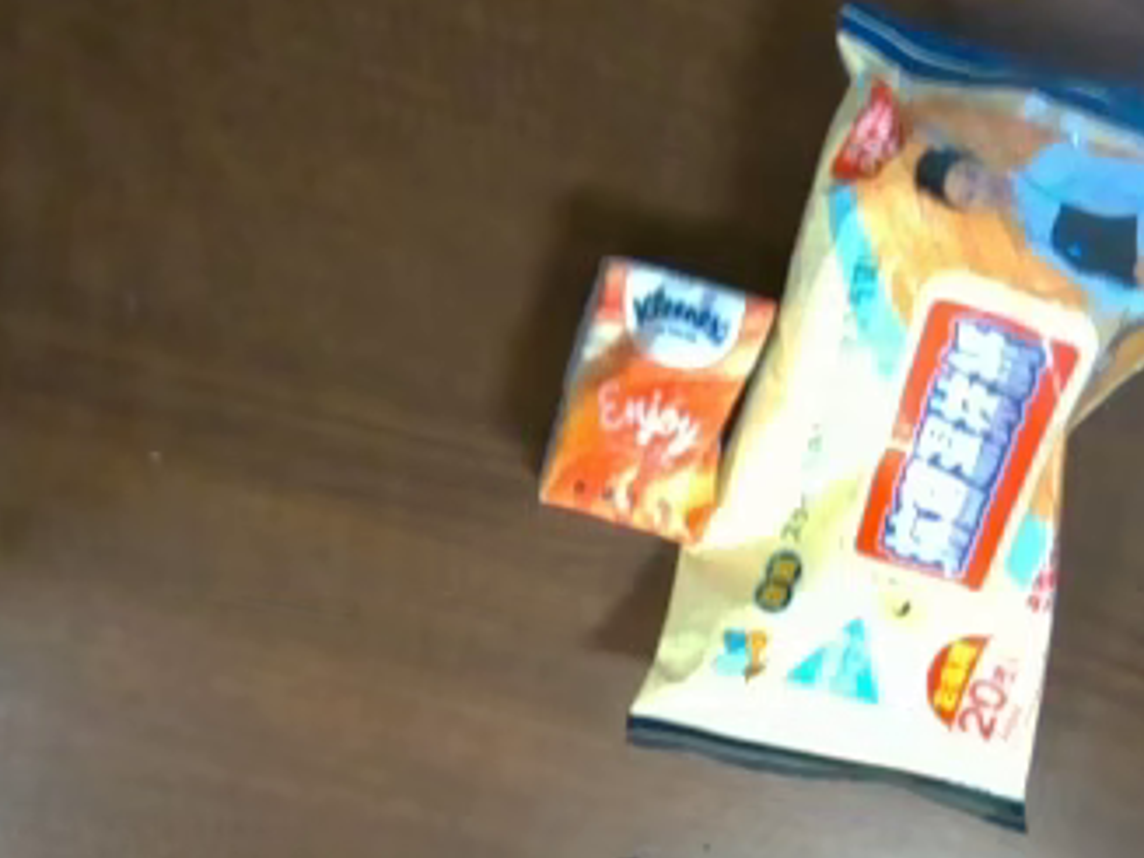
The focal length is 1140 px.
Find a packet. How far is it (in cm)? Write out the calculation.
Location: (1023, 218)
Edge pixels: (866, 773), (1074, 86)
Size in pixels = sqrt((1074 - 866)^2 + (773 - 86)^2) = 718 px
True size ≈ 20.7 cm
Depth = focal length * true size / size in pixels = 1140 * 20.7 / 718 = 32.9 cm
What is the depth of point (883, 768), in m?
0.358
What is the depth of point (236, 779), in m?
0.374
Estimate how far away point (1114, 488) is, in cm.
37.6
